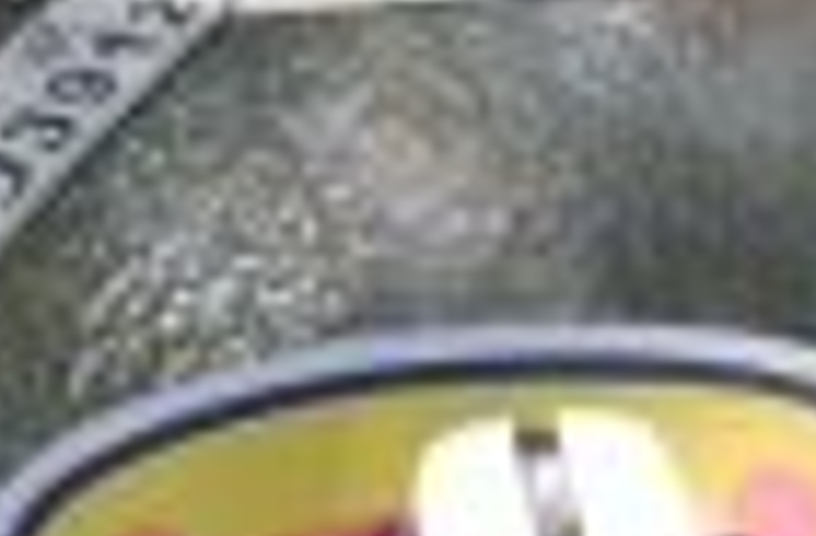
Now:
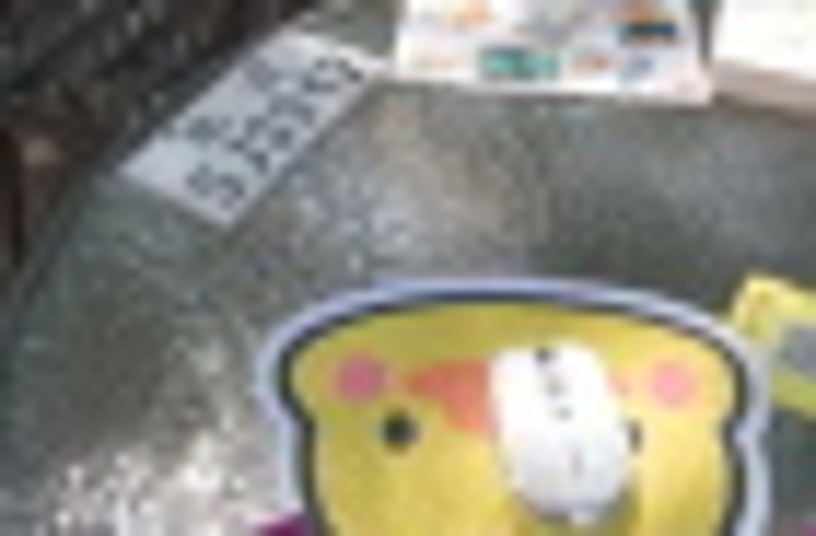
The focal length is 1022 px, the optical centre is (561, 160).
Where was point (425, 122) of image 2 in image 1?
[293, 71]
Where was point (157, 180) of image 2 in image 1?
out of view
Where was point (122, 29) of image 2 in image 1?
hidden
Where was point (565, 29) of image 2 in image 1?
out of view
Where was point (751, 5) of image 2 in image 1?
out of view
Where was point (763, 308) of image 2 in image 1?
out of view
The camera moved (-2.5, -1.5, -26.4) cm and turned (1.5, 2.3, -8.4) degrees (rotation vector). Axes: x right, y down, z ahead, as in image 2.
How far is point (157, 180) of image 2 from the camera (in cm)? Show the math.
Same point in image 1: out of view, so can't triangulate
Depth ≈ 56.2 cm
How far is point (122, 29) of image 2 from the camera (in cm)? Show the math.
Same point in image 1: hidden, so can't triangulate
Depth ≈ 118.7 cm
